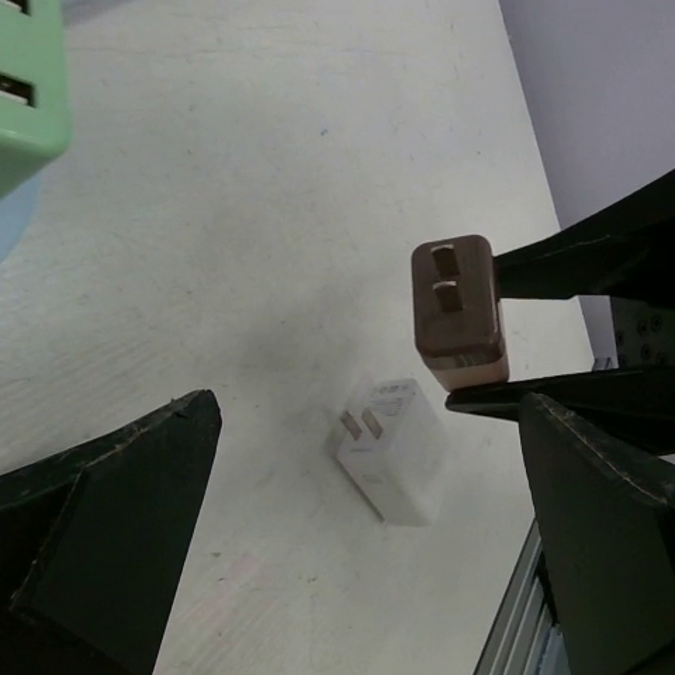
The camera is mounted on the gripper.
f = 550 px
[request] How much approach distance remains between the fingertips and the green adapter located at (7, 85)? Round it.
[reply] Around 2 centimetres
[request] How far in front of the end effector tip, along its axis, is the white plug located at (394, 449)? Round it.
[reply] Around 4 centimetres
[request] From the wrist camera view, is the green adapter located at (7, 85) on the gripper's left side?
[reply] Yes
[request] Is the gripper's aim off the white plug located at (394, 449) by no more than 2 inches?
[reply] No
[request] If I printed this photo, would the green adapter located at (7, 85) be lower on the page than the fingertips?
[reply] No
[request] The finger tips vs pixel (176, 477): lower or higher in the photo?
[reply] Higher
